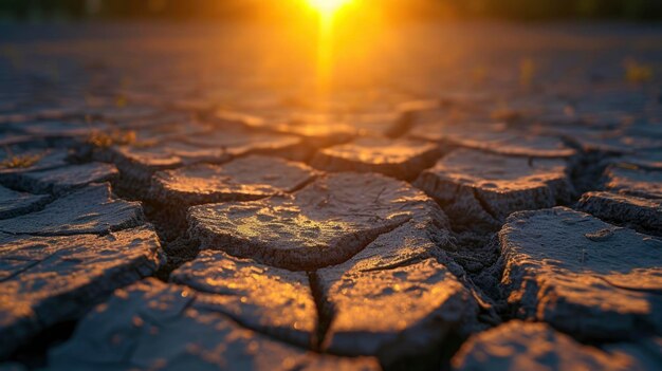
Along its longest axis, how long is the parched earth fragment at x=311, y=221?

About 200 mm, I think.

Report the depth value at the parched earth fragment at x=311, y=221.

Roughly 649 mm.

